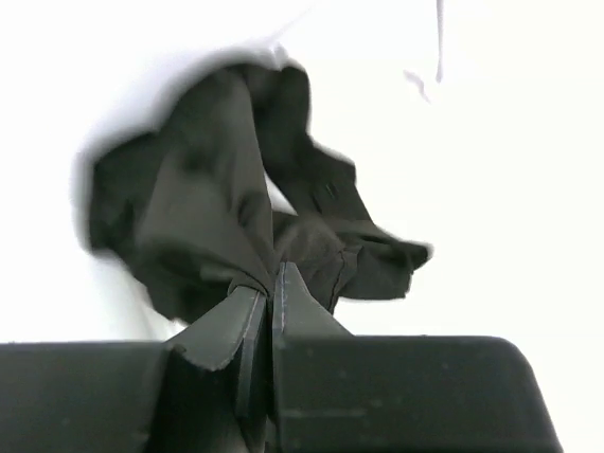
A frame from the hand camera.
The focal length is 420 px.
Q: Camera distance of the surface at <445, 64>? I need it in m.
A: Approximately 0.461 metres.
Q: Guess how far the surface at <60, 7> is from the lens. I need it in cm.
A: The depth is 47.3 centimetres.
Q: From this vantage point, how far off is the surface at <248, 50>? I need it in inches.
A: Somewhere near 25.7 inches.
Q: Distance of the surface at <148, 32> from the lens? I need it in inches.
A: Roughly 21.5 inches.
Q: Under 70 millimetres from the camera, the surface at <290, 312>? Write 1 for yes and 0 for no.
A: 0
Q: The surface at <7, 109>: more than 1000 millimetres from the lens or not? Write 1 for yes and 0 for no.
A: 0
